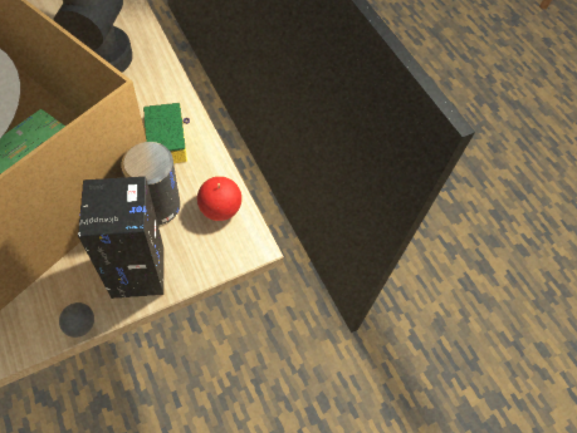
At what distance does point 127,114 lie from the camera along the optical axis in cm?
68.7

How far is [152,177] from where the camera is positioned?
2.320 feet

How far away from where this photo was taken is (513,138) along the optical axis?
5.815 ft

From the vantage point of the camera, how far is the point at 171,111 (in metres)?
0.858

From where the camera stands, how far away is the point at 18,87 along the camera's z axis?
758 millimetres

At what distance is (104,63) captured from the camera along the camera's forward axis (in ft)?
2.175

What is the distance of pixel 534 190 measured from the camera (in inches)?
66.49

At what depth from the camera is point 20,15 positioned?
74.4 cm
